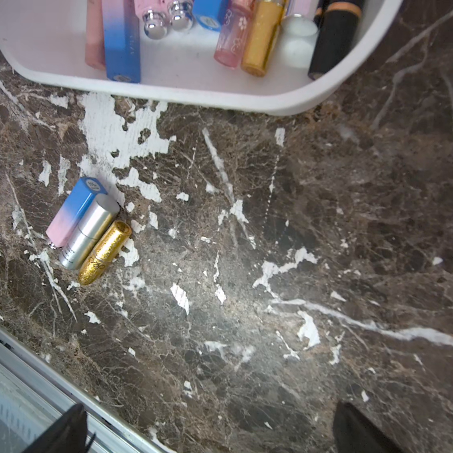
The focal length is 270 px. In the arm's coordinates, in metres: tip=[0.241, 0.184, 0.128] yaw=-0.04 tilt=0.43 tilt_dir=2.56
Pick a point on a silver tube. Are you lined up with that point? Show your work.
Silver tube: at (91, 233)
Where the gripper would land: (270, 273)
Gap right in the image ≈ -0.154 m
Gap up in the image ≈ 0.020 m
Image right, in the arm's axes = (cos(yaw), sin(yaw)) = (cos(-0.04), sin(-0.04)) = (0.999, -0.040)
Image up, in the arm's axes = (-sin(yaw), cos(yaw)) = (0.040, 0.999)
Move = gap right · image right + gap up · image up = -0.154 · (0.999, -0.040) + 0.020 · (0.040, 0.999) = (-0.153, 0.026) m
Goal = tip + move = (0.241, 0.184) + (-0.153, 0.026) = (0.088, 0.210) m
Distance to move = √((-0.153)² + 0.026²) = 0.155 m
Lined up (within 0.02 m)? 0.155 ≥ 0.02, so no
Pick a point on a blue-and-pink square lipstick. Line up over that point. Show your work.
Blue-and-pink square lipstick: at (76, 211)
Where the gripper would land: (270, 273)
Gap right in the image ≈ -0.171 m
Gap up in the image ≈ 0.036 m
Image right, in the arm's axes = (cos(yaw), sin(yaw)) = (cos(-0.04), sin(-0.04)) = (0.999, -0.040)
Image up, in the arm's axes = (-sin(yaw), cos(yaw)) = (0.040, 0.999)
Move = gap right · image right + gap up · image up = -0.171 · (0.999, -0.040) + 0.036 · (0.040, 0.999) = (-0.169, 0.043) m
Goal = tip + move = (0.241, 0.184) + (-0.169, 0.043) = (0.072, 0.227) m
Distance to move = √((-0.169)² + 0.043²) = 0.174 m
Lined up already (within 0.02 m)? 0.174 ≥ 0.02, so no
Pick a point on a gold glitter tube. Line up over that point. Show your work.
Gold glitter tube: at (105, 253)
Where the gripper would land: (270, 273)
Gap right in the image ≈ -0.143 m
Gap up in the image ≈ 0.002 m
Image right, in the arm's axes = (cos(yaw), sin(yaw)) = (cos(-0.04), sin(-0.04)) = (0.999, -0.040)
Image up, in the arm's axes = (-sin(yaw), cos(yaw)) = (0.040, 0.999)
Move = gap right · image right + gap up · image up = -0.143 · (0.999, -0.040) + 0.002 · (0.040, 0.999) = (-0.143, 0.008) m
Goal = tip + move = (0.241, 0.184) + (-0.143, 0.008) = (0.098, 0.192) m
Distance to move = √((-0.143)² + 0.008²) = 0.143 m
Lined up already (within 0.02 m)? 0.143 ≥ 0.02, so no
